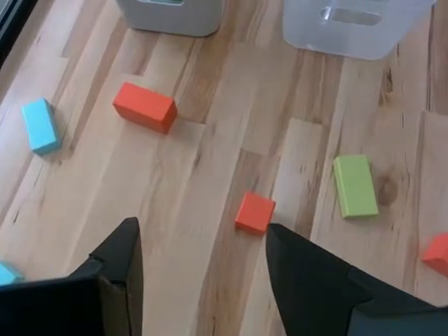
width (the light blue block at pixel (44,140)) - 3cm
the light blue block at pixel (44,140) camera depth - 35cm
